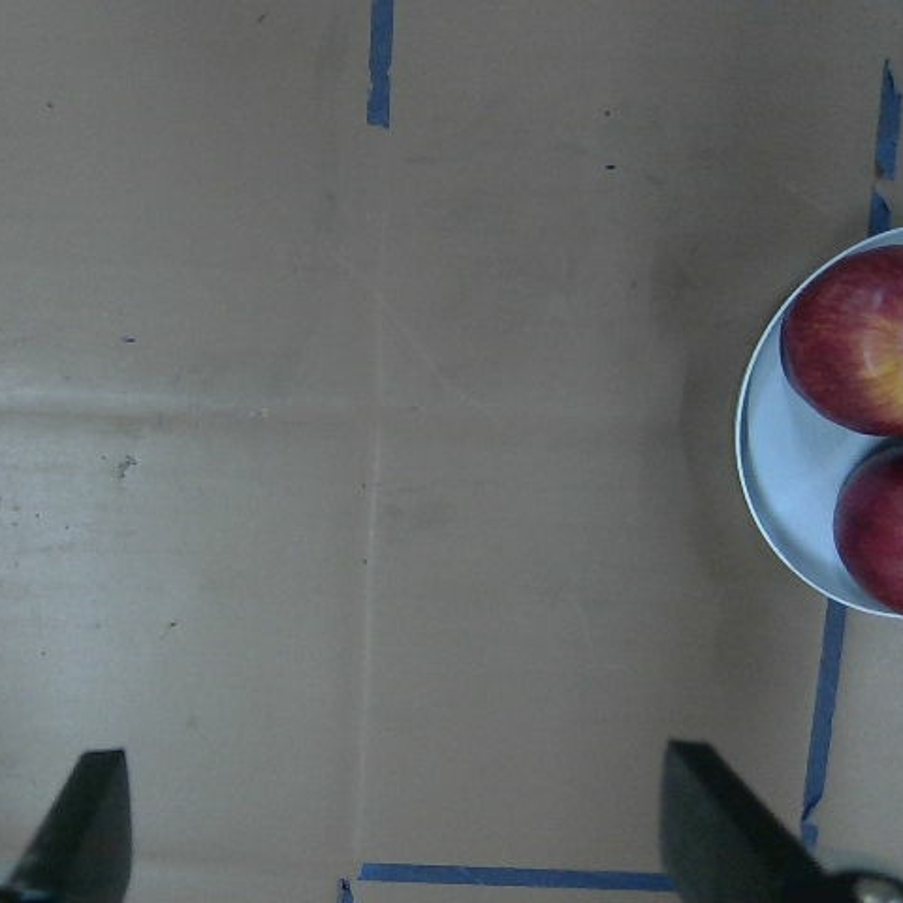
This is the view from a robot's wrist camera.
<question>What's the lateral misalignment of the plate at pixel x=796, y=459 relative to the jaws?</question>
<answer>21.0cm to the right or so.</answer>
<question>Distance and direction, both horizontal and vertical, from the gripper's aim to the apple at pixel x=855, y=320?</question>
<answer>Move 19.8cm to the right and 9.1cm up.</answer>
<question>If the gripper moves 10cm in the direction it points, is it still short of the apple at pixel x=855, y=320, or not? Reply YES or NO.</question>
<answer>YES</answer>
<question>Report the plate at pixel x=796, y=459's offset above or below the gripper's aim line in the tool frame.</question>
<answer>Go 2.8cm up.</answer>
